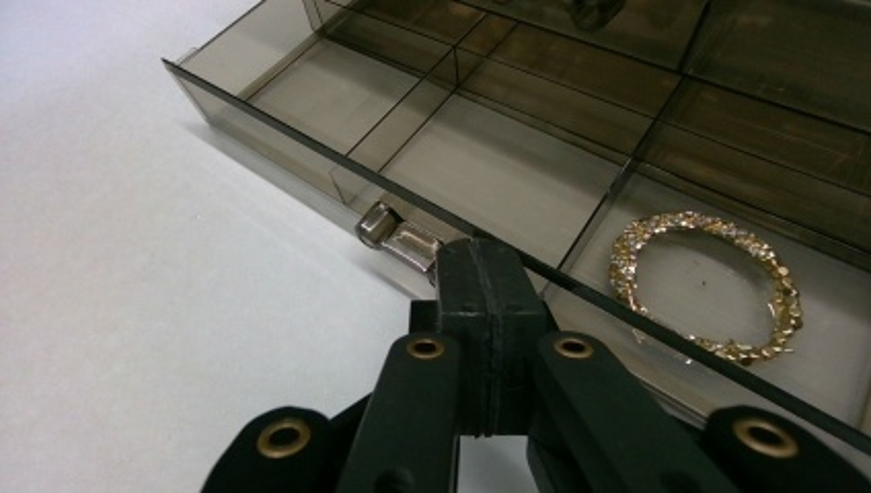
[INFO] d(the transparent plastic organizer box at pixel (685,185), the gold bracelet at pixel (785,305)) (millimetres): 44
